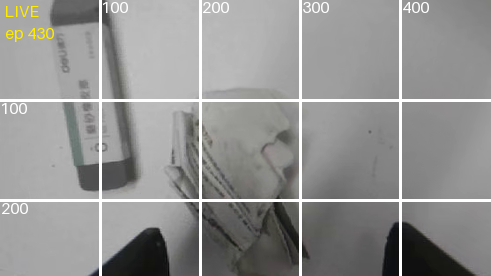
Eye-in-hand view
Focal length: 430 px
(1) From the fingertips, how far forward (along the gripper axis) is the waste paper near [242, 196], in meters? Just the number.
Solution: 0.029
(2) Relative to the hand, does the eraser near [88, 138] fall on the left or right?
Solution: left
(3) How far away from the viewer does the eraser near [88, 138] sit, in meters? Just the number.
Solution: 0.135
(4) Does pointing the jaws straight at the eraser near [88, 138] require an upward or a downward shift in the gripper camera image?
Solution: up
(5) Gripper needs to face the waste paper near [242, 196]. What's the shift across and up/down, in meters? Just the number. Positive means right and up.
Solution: [-0.012, 0.006]
